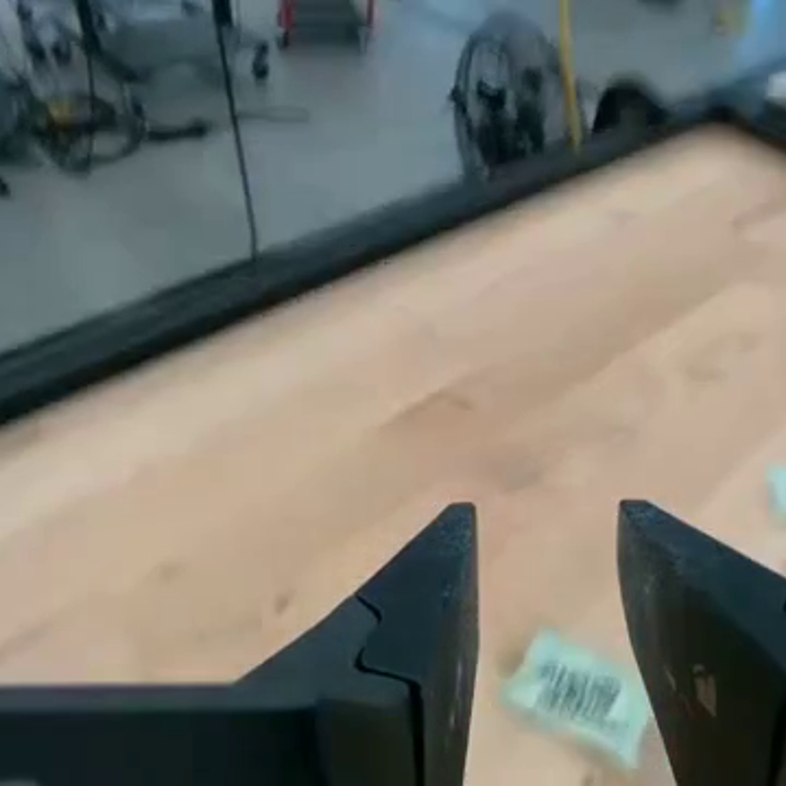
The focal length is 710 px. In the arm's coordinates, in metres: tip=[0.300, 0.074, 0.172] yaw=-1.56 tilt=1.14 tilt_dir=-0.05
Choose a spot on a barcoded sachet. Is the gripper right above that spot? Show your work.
Barcoded sachet: pixel (579, 697)
Spot straight below the gripper: below the picture
Gap right in the picture ≈ 0.055 m
Gap up in the picture ≈ 0.050 m
Picture right, in the arm's axes = (cos(yaw), sin(yaw)) = (cos(-1.56), sin(-1.56)) = (0.011, -1.000)
Picture up, in the arm's axes = (-sin(yaw), cos(yaw)) = (1.000, 0.011)
Move = gap right * picture right + gap up * picture up = 0.055 * (0.011, -1.000) + 0.050 * (1.000, 0.011) = (0.051, -0.054) m
Target = tip + move = (0.300, 0.074) + (0.051, -0.054) = (0.351, 0.020) m
Distance to move = sqrt(0.051^2 + (-0.054)^2) = 0.074 m
Lined up (within 0.02 m)? 0.074 >= 0.02, so no
